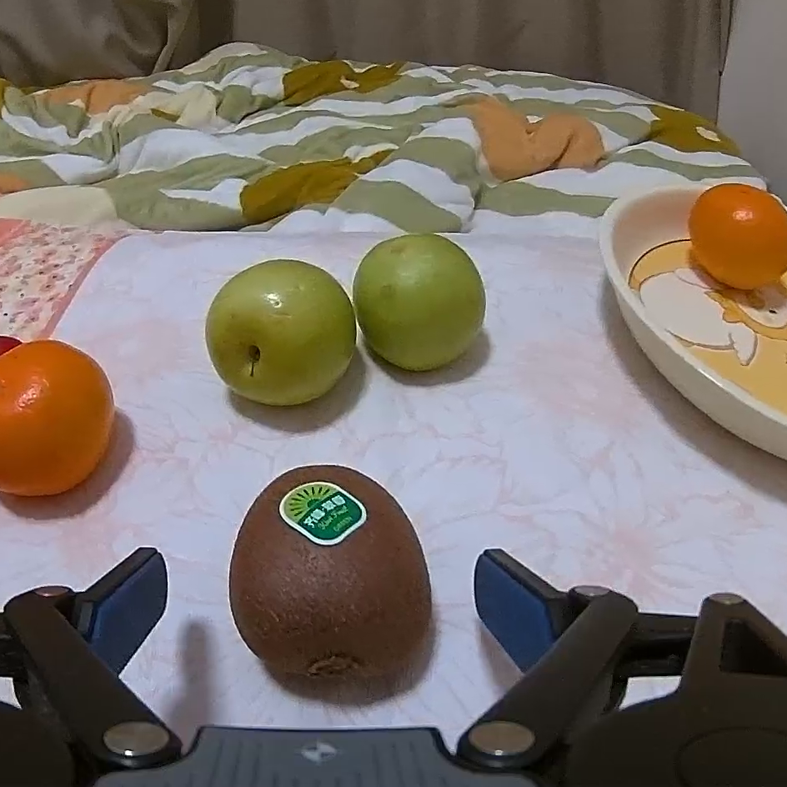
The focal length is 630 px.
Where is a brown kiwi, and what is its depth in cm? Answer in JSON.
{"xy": [347, 607], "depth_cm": 14.0}
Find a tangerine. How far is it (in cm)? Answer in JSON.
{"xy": [37, 423], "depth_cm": 19.5}
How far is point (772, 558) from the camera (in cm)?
17.1
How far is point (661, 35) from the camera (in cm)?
107.6
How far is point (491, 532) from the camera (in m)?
0.19
